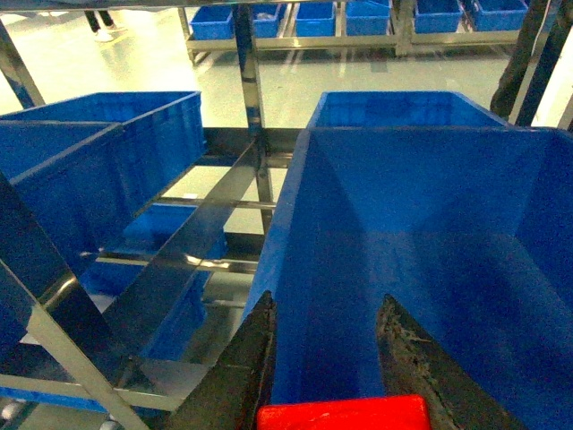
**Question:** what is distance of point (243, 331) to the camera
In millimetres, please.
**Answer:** Around 82 millimetres

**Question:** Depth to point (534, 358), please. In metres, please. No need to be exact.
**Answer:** Around 0.37 metres

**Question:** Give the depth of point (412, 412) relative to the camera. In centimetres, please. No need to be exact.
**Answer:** Around 7 centimetres

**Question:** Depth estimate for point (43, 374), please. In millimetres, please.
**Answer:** Around 400 millimetres

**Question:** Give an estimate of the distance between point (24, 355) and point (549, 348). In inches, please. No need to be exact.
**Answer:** Around 23 inches

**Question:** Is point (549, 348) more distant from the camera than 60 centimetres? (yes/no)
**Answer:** No

